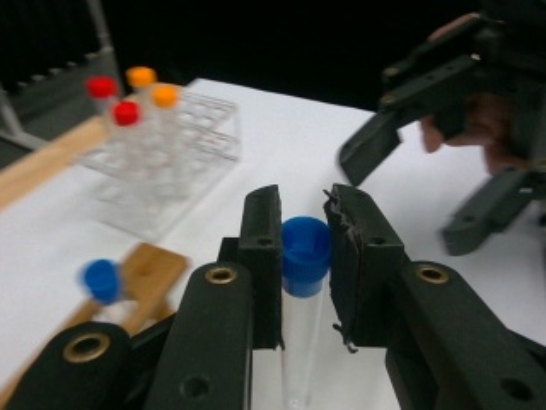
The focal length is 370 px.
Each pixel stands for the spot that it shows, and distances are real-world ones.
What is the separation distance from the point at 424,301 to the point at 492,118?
0.649ft

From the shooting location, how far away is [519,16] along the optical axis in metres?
0.178

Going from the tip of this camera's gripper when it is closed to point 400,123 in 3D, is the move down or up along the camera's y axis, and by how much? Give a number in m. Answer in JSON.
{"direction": "up", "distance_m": 0.051}

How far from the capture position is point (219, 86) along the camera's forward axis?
0.604 meters

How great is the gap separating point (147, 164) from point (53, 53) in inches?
93.31

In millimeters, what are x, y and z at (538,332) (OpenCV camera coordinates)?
(197, 94, 275)

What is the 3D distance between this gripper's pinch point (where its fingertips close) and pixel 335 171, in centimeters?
32.6

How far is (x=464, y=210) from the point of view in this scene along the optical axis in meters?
0.150

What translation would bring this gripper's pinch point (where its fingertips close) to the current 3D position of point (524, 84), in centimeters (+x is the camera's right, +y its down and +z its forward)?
(11.3, -6.6, 6.6)

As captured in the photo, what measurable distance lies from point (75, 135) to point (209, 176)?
0.246 m

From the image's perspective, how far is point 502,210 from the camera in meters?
0.150

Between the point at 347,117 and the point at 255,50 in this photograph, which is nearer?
the point at 347,117

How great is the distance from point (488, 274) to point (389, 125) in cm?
19.8

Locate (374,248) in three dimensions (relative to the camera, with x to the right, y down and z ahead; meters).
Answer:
(0.020, 0.008, 0.072)

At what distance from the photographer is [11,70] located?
199.2 centimetres

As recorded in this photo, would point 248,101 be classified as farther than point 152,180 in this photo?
Yes

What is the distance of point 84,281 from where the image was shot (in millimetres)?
161

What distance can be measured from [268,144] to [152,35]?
3.784 ft

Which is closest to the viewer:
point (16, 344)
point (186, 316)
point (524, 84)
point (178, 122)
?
point (186, 316)

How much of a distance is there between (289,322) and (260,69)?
3.510 ft

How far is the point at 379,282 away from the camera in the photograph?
0.075 meters

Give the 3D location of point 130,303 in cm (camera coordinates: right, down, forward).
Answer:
(-7.6, 5.2, 19.6)

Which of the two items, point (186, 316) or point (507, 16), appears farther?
point (507, 16)

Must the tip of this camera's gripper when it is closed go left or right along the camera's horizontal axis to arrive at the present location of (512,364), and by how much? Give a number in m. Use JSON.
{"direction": "right", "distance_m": 0.023}

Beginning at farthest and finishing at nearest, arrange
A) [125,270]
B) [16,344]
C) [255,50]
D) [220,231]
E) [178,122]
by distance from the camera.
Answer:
[255,50], [220,231], [178,122], [16,344], [125,270]

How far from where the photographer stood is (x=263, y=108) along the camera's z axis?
54.6cm

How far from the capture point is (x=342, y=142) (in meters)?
0.475
